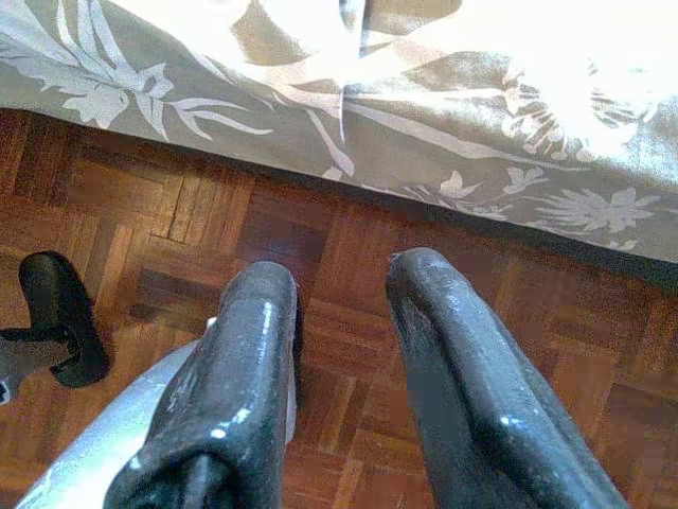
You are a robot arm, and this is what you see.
Farther one, the leaf-patterned bed sheet at (446, 139) or the point at (291, 142)?

the point at (291, 142)

Depth to the point at (515, 60), please.

9.4 inches

Can you tell me which is farther away, the point at (664, 58) or the point at (214, 113)?

the point at (214, 113)

Not the pixel distance, the real one: how far is the leaf-patterned bed sheet at (446, 139) from the point at (341, 34)?

4.1 inches

